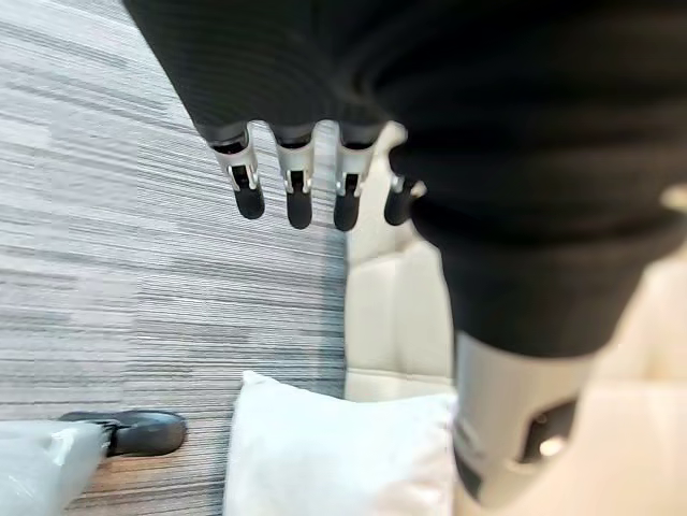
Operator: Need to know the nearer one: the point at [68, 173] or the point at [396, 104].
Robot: point at [396, 104]
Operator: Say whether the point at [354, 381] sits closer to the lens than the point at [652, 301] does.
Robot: no
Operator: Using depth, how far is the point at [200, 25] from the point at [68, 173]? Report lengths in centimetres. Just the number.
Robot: 65.5
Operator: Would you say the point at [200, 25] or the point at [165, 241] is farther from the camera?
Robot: point at [165, 241]
